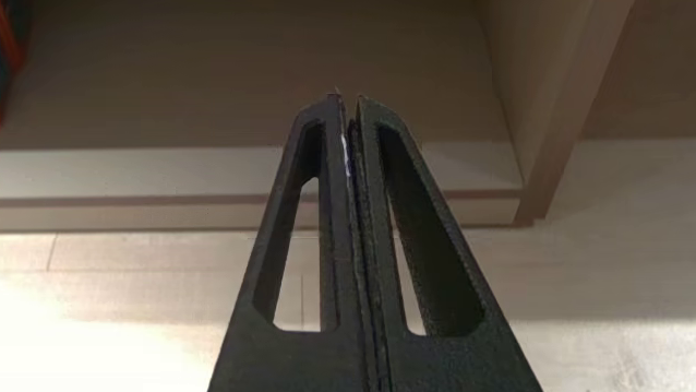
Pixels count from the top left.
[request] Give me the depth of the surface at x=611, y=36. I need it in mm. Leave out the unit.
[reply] 661
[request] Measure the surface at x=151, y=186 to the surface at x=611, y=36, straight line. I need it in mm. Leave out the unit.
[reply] 516
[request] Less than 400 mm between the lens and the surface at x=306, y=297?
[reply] no
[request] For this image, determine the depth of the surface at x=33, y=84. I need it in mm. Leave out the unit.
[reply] 905
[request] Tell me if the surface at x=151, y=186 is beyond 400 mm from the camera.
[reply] yes
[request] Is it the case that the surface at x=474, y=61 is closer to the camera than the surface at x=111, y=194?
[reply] no
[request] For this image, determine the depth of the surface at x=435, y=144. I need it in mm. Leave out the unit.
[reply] 868
